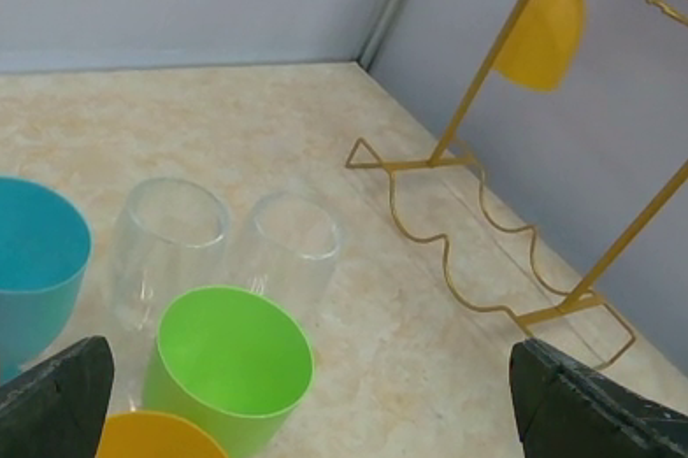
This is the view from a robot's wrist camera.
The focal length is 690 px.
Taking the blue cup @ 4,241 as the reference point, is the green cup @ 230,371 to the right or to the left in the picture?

right

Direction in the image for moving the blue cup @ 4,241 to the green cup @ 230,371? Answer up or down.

down

